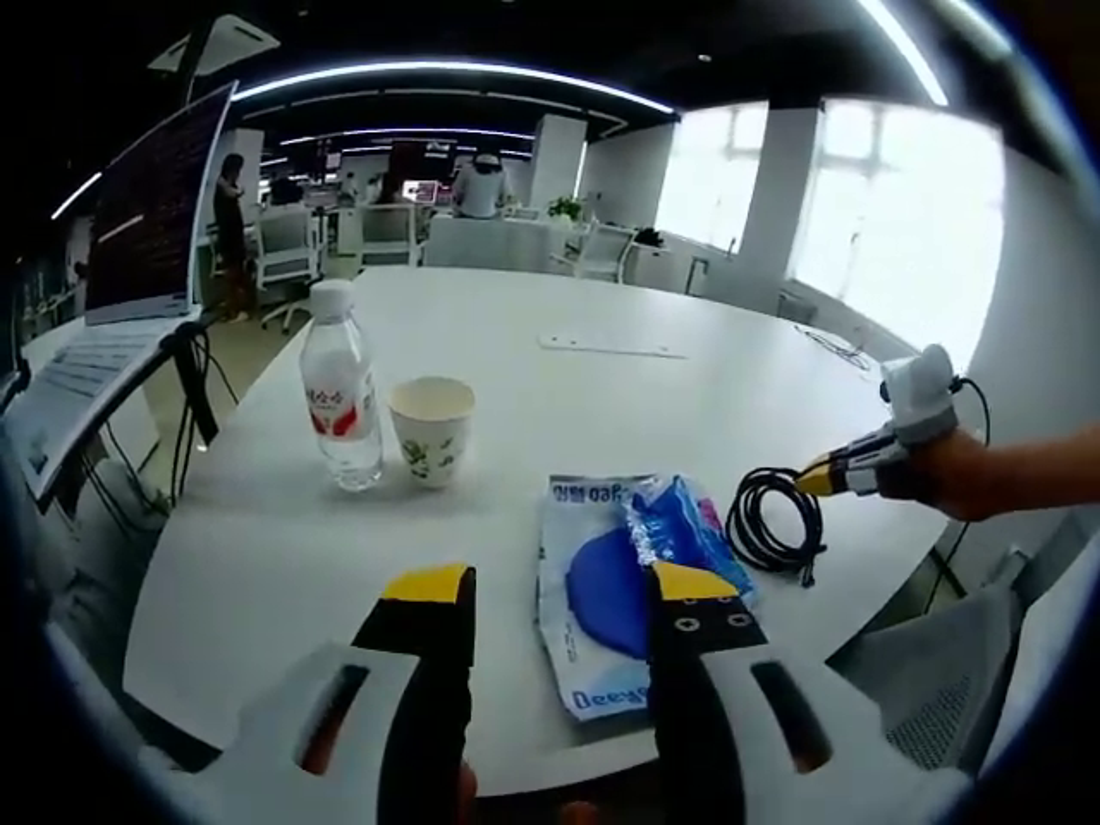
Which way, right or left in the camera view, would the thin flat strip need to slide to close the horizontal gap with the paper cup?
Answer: left
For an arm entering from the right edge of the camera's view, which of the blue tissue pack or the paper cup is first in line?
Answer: the blue tissue pack
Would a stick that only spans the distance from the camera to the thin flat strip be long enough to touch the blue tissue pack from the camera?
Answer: yes
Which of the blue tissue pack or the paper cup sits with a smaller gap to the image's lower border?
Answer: the blue tissue pack
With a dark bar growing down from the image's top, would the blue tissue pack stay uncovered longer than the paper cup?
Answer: yes
